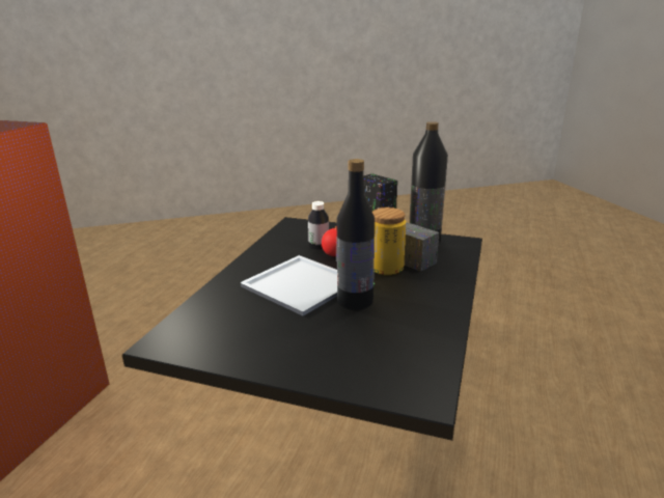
1. Length of the straight line joining the bottle at (x=429, y=181) and the jar at (x=389, y=241)?
They're about 229 millimeters apart.
2. From this vantage point, how far off is the jar at (x=389, y=241)?
Approximately 1124 millimeters.
3. Less than 490 millimeters from the camera: is that where pixel (x=355, y=292) is?
no
4. What depth would a depth sensor at the camera report for the bottle at (x=429, y=181)?
I'd say 1252 millimeters.
5. What is the depth value of pixel (x=259, y=294)?
That's 1085 millimeters.
6. What depth does the camera see pixel (x=384, y=231) at?
Looks like 1117 millimeters.
7. please estimate depth for pixel (x=337, y=292)
Depth: 1044 millimeters.
